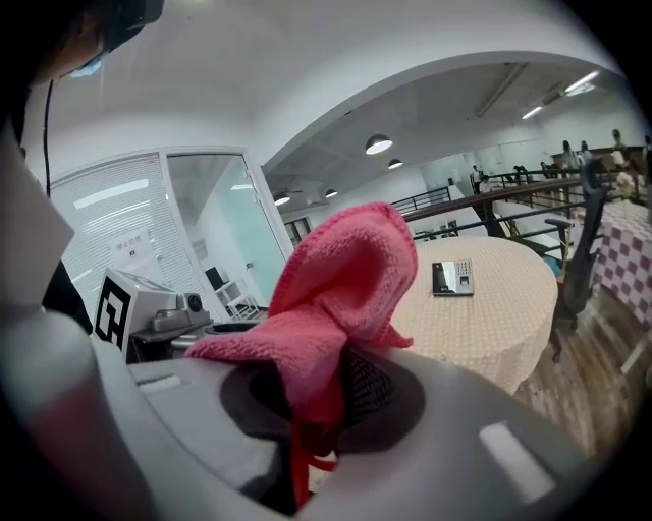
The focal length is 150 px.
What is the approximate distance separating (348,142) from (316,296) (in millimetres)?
6226

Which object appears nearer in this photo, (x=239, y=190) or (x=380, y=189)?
(x=239, y=190)

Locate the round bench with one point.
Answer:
[498,336]

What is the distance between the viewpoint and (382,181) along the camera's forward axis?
687.6 cm

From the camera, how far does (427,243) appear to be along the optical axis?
1.129 m

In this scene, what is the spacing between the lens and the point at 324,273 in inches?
2.90

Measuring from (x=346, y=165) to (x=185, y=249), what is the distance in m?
6.597

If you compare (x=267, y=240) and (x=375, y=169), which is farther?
(x=375, y=169)

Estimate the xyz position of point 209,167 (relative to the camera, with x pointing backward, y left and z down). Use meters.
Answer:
(-1.403, 1.400, -1.090)

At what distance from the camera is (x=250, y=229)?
7.156 feet

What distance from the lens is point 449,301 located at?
0.516 metres

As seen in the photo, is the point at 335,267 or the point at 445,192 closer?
the point at 335,267

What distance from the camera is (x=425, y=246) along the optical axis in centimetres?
110.2

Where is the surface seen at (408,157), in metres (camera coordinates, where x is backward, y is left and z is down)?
(-5.678, -3.620, -4.553)

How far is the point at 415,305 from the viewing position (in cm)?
60.1

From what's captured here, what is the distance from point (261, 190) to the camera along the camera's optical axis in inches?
73.98

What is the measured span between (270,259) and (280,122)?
6.332 feet

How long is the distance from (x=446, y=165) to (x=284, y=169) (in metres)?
7.083
